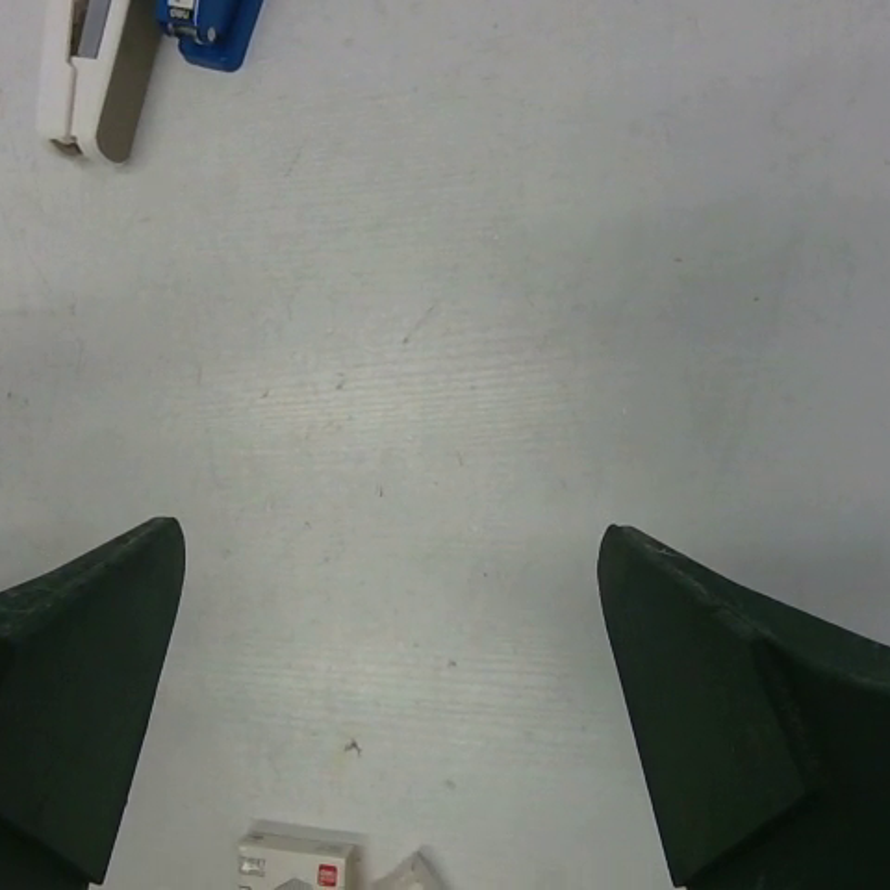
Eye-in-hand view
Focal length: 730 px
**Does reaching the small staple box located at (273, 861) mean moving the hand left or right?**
Left, judging by the image.

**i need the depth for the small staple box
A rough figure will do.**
32 cm.

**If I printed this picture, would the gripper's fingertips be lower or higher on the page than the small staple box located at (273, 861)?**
In the picture, the gripper's fingertips appear higher than the small staple box located at (273, 861).

